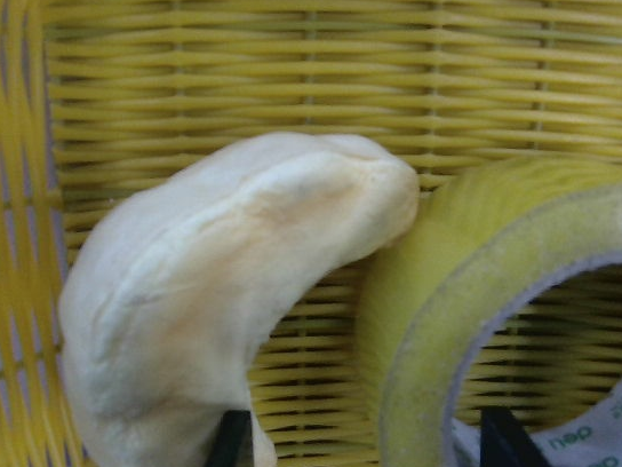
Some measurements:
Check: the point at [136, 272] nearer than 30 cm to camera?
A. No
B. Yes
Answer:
B
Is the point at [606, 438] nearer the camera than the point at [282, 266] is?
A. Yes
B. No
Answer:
B
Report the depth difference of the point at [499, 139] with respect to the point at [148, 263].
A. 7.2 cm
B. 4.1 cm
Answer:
B
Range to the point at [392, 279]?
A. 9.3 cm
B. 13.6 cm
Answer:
B
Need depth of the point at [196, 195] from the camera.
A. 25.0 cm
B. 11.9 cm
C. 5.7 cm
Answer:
B
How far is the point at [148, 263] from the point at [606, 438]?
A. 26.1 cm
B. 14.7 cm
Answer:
B
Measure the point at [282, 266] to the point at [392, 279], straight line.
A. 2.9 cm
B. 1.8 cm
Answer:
A
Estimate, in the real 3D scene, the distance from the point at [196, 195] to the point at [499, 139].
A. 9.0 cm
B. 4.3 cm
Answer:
A
